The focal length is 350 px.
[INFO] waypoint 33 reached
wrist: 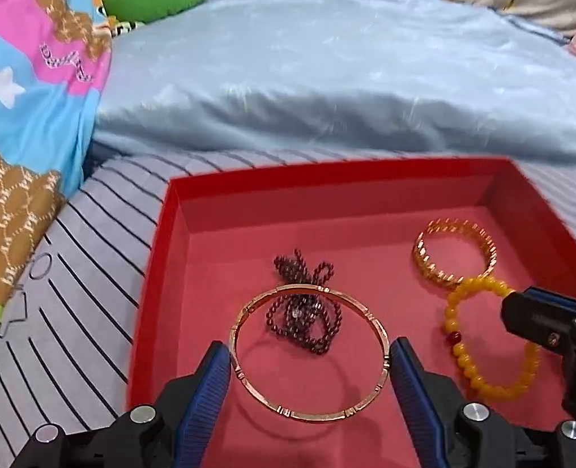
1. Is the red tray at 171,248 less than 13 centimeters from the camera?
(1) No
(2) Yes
1
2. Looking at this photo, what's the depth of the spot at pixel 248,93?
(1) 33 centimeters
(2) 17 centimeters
1
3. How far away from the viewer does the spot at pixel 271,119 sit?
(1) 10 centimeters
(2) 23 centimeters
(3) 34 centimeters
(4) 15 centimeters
3
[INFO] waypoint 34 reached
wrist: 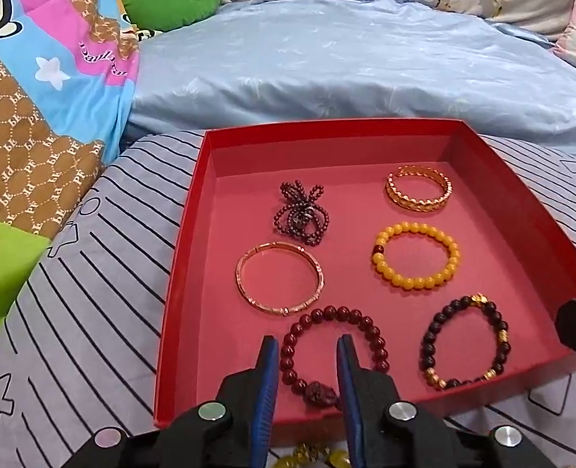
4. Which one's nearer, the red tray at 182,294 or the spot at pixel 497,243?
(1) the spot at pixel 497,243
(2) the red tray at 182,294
2
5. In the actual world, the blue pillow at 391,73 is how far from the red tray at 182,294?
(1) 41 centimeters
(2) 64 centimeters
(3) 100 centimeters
1
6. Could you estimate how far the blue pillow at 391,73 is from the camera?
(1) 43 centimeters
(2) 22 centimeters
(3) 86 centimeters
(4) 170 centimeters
1
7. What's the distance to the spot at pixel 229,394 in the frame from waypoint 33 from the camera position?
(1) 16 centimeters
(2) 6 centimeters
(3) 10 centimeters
1
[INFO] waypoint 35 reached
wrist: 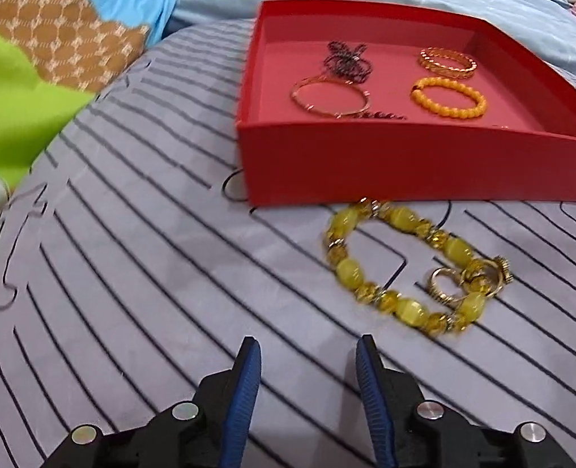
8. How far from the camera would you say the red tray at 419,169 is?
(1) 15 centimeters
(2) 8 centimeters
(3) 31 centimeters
1
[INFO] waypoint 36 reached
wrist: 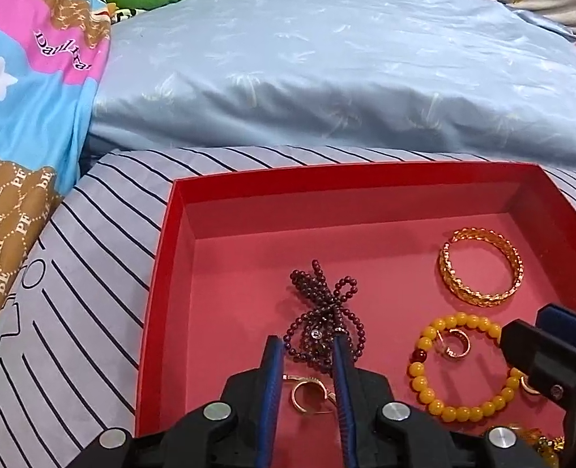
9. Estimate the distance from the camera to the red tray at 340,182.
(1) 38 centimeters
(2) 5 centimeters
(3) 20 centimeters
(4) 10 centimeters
3
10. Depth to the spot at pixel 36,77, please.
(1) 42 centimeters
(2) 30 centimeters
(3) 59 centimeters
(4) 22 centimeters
2
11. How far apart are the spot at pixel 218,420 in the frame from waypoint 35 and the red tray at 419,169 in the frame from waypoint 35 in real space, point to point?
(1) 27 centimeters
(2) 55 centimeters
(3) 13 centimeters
3
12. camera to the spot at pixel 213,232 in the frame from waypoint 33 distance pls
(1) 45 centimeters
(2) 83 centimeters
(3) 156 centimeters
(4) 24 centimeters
4
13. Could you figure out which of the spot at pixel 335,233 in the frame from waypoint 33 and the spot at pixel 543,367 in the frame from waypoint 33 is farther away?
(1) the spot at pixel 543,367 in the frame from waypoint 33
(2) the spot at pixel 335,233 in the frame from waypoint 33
2
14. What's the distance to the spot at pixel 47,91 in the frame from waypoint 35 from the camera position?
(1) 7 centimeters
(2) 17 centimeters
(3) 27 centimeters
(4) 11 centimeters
3
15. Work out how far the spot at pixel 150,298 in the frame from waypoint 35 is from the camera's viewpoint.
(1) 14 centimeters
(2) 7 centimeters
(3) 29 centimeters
1
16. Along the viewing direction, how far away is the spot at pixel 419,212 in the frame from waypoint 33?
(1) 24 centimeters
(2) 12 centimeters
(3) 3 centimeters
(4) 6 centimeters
1
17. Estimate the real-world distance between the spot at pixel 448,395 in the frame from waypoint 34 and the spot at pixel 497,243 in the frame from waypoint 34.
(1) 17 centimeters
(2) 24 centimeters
1
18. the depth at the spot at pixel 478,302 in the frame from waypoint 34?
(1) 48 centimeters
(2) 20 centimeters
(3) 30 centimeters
2
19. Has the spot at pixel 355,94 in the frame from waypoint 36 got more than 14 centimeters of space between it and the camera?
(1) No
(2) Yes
2
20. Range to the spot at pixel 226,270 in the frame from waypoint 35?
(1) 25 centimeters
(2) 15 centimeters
2
